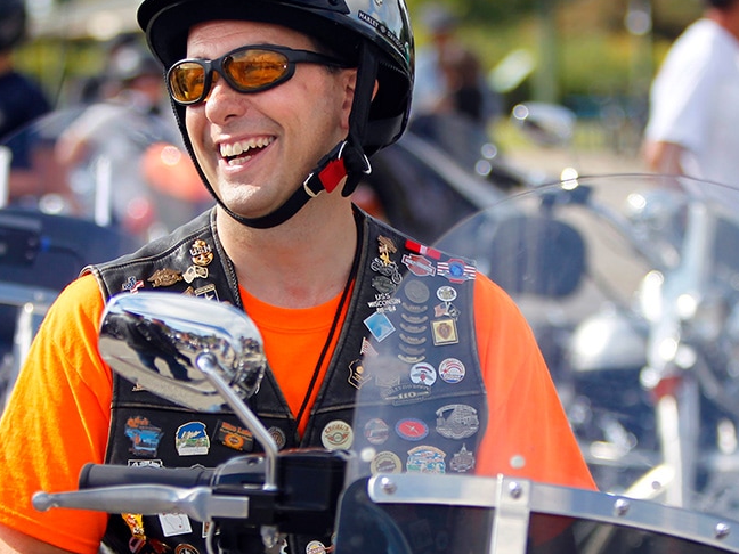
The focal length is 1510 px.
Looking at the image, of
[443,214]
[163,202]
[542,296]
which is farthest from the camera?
[443,214]

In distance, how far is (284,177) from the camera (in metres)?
2.19

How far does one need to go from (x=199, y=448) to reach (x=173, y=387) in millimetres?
499

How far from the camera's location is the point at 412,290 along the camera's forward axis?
6.39ft

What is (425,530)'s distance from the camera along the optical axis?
1564mm

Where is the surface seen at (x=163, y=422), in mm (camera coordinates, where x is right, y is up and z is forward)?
(-278, -197, 2043)

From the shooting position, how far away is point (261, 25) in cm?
220

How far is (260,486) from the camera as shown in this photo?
1.64m

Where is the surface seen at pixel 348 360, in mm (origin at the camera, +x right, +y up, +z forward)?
(-29, -116, 2090)

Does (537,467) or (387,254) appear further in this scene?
(387,254)

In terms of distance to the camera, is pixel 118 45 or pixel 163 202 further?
pixel 118 45

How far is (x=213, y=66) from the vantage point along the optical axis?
2.15m

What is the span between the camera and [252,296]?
86.7 inches

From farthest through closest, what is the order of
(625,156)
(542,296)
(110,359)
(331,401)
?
(625,156) > (542,296) > (331,401) > (110,359)

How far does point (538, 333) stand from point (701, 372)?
1.74 feet

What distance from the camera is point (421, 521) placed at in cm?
156

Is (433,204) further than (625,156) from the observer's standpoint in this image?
No

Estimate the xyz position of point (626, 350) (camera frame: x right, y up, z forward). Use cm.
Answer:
(81, -23, 475)

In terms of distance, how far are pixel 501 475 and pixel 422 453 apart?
7.7 inches

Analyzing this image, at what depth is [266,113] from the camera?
2.18 m

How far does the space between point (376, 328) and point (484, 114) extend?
9.64 meters

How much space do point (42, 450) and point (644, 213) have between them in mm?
2703

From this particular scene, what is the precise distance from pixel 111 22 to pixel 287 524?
28959mm
